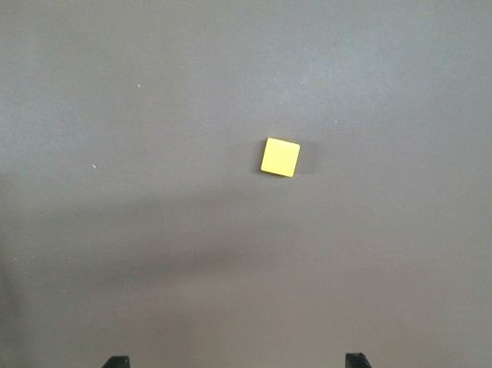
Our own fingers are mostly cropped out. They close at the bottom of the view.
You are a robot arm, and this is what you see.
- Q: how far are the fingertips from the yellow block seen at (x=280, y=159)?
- ~43.5cm
